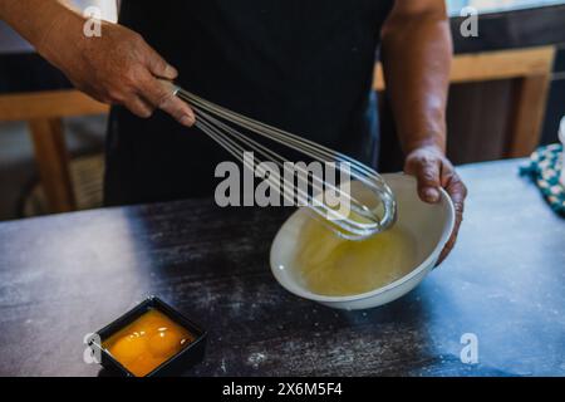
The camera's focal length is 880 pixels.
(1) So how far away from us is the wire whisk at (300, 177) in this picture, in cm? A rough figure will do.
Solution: 91 centimetres
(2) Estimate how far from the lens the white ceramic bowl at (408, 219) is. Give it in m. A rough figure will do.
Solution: 0.90 metres
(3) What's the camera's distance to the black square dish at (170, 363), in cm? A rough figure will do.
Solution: 76 centimetres
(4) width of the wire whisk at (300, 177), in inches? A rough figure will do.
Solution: 3 inches
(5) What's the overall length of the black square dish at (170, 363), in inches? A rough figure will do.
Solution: 4 inches
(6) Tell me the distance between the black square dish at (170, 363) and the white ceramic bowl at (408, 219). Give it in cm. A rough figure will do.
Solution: 29 centimetres
